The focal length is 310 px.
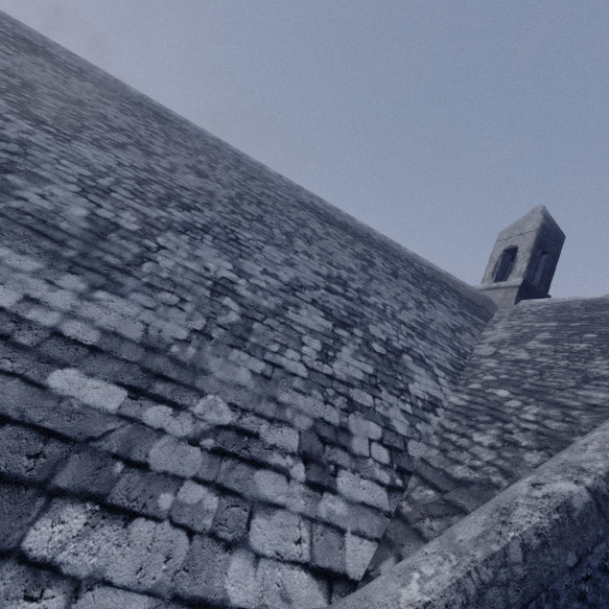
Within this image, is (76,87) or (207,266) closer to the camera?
(207,266)

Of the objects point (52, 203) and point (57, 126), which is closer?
point (52, 203)

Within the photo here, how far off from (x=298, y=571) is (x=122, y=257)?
344cm

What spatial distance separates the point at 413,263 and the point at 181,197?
6.63 m

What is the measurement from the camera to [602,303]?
698 centimetres

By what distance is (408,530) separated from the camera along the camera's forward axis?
267 cm

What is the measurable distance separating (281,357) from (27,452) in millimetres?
2265

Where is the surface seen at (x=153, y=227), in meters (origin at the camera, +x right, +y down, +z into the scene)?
(-2.05, -1.04, 4.16)

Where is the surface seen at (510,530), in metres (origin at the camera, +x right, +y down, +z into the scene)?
(1.41, 1.54, 2.10)

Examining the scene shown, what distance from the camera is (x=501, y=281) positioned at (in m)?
11.0

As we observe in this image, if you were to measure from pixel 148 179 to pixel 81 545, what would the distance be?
488 cm

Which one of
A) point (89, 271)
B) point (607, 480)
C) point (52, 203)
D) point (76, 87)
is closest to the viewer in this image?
point (607, 480)

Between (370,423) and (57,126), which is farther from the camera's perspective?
(57,126)

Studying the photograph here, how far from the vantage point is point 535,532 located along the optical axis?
209 centimetres

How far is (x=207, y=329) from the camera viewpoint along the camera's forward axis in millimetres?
3374

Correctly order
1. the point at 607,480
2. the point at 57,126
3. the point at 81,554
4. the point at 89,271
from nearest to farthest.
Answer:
1. the point at 81,554
2. the point at 607,480
3. the point at 89,271
4. the point at 57,126

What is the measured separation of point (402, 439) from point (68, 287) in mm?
3898

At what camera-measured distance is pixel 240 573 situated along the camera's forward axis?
2.04 m

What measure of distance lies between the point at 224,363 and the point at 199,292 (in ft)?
3.39

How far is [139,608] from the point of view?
1.71m

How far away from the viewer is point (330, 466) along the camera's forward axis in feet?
9.60

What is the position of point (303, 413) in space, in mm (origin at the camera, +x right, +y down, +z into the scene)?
(-10, 1140, 3208)

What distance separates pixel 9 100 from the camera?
15.6 ft
